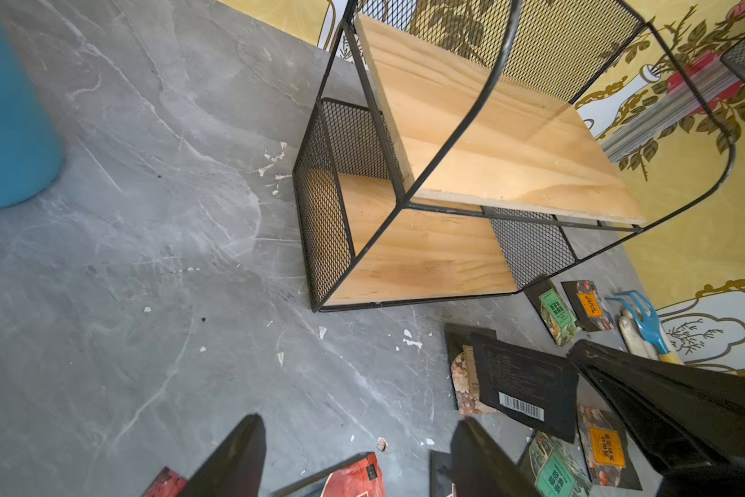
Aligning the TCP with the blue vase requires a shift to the left.
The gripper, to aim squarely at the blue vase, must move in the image up.
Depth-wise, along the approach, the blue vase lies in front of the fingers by 13.5 centimeters.
